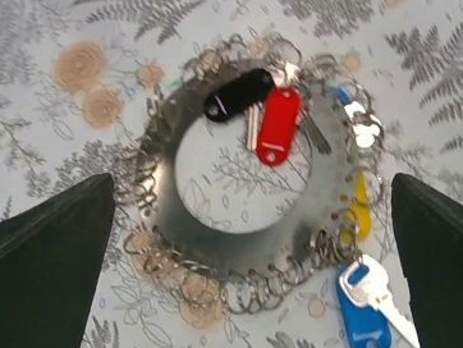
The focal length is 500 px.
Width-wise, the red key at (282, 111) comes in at 2 centimeters.
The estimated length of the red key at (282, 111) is 5 centimeters.
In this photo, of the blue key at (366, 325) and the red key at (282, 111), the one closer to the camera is the blue key.
